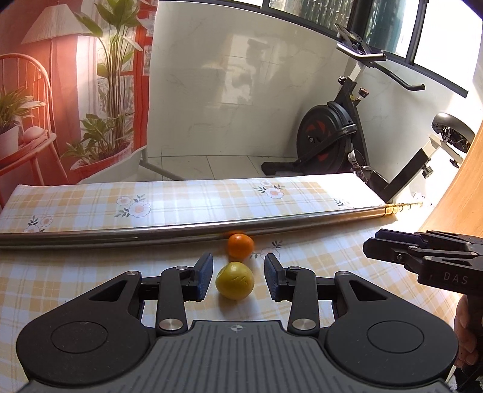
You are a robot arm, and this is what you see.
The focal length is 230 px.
Question: When you look at this picture and think about how far things are from the camera, which would you say is nearer, the small orange or the yellow-green citrus fruit?
Answer: the yellow-green citrus fruit

Question: Tell me the distance between the small orange seen at (241, 245) and the desk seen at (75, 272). A rough figure will do.
Answer: Best guess: 9 inches.

Question: distance from the long metal pole seen at (181, 231) to the yellow-green citrus fruit seen at (235, 280)? A rough figure will do.
Answer: Somewhere around 4 inches.

Question: Across, is the small orange bigger than 3 inches? Return a boolean.
Answer: false

